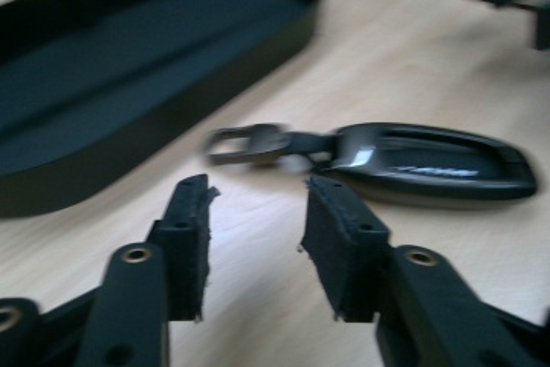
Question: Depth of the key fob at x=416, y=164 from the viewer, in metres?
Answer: The depth is 0.144 m.

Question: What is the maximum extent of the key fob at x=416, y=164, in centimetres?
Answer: It comes to about 8.4 cm.

